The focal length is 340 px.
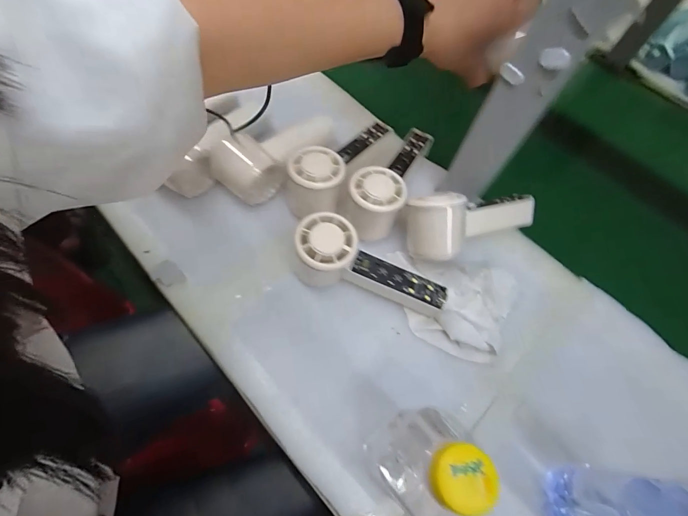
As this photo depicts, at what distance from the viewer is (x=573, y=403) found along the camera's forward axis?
310 millimetres

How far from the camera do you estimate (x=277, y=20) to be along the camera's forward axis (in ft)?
0.77

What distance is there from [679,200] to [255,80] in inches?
21.50

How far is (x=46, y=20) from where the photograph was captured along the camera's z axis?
14.9 cm

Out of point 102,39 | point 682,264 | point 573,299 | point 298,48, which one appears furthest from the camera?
point 682,264

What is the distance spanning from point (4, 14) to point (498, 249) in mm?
390

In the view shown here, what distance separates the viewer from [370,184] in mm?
334

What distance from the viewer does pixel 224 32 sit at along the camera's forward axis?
23.0cm

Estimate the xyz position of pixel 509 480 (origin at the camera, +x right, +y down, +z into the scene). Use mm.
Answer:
(139, 187, 288)

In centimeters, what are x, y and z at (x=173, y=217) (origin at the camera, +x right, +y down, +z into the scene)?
(-17.8, -4.2, 36.0)

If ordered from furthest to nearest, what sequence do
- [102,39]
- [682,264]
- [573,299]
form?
[682,264]
[573,299]
[102,39]

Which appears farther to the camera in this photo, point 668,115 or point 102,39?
point 668,115

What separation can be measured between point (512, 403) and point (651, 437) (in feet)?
0.35

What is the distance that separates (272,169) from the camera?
34.9cm

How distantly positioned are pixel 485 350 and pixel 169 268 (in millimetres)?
318

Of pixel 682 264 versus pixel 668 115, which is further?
pixel 668 115

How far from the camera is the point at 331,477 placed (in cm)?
27.8

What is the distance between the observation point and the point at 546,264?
367mm

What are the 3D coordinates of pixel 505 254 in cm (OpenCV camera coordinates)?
(17.1, -0.4, 36.5)

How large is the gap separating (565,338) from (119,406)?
46.2 cm

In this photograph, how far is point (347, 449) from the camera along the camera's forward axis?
287mm

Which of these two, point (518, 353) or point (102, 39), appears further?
point (518, 353)

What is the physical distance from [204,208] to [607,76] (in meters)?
0.69
